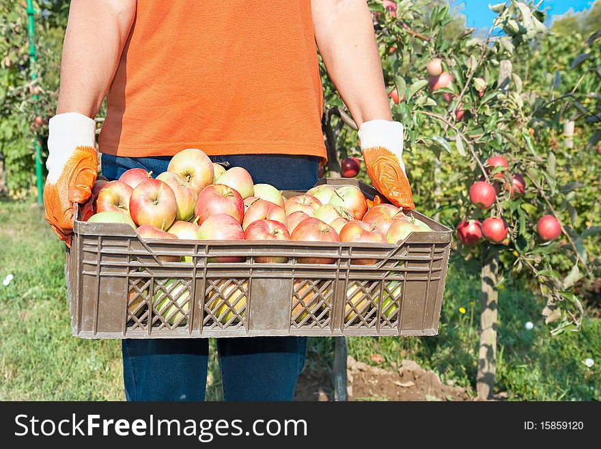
I need to know which of the gray plastic crate at (254, 288) and the tree trunk at (487, 328) is farther from the camera. Answer in a sentence.

The tree trunk, it's more distant.

What's the minimum gripper opening that fits around the tree trunk at (487, 328), in m? Tell me briefly.

Roughly 0.04 m.

what length is the gray plastic crate at (254, 288)
[m] Answer in a sentence.

It comes to about 0.57 m.

From this photo, how wide is the blue jeans at (237, 353), in m? Tell me briefly.

Around 0.45 m, I'd say.

What's the range from the camera to the work glove at (68, 169), in m? Answer in a sentence.

I'd say 1.60 m.

